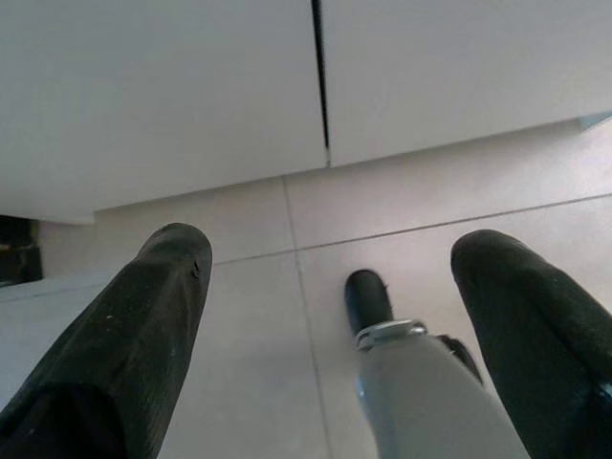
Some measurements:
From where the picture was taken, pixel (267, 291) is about 644 mm away.
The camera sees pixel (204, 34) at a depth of 241 mm.
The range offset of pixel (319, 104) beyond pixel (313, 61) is 70 mm.
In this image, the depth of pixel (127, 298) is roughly 68 mm.
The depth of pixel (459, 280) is 102 mm.
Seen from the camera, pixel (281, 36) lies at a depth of 256 mm.
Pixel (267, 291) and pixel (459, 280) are 560 mm apart.
